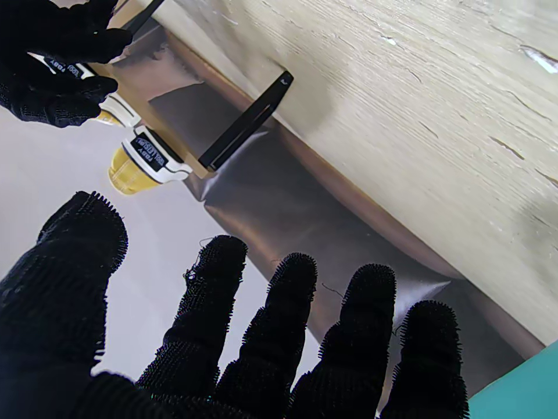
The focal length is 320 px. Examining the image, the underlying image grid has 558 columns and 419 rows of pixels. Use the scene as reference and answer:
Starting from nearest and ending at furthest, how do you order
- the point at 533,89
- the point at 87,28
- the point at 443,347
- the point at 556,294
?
the point at 443,347, the point at 533,89, the point at 87,28, the point at 556,294

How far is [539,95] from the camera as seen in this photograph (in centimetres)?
16.9

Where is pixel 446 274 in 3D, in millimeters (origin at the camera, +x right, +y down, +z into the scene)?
(232, 93, 482)

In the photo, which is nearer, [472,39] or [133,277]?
[472,39]

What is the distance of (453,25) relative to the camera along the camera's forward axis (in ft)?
0.576

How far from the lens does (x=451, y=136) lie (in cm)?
24.8

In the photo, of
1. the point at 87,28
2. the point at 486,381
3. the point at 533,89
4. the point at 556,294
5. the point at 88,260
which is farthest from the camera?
the point at 486,381

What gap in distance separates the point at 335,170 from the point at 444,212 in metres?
0.237

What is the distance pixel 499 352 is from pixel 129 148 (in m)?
0.522

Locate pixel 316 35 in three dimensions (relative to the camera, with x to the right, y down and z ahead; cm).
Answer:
(3.0, -14.8, 28.4)

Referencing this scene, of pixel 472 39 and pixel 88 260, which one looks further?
pixel 472 39

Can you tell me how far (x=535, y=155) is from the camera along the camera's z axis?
0.201 metres

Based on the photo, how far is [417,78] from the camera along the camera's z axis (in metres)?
0.228

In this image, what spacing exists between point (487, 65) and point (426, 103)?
0.210ft

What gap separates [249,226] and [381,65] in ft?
1.257

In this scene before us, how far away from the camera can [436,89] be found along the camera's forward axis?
0.222 m

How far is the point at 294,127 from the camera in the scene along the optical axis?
575mm

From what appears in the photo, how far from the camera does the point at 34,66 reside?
214 millimetres

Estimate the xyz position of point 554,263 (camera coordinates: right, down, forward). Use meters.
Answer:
(0.207, 0.041, 0.269)

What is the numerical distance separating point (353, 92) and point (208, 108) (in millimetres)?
448

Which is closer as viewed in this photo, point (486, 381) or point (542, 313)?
point (542, 313)

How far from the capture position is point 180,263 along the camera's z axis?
585 mm

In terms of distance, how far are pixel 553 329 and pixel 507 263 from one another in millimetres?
104
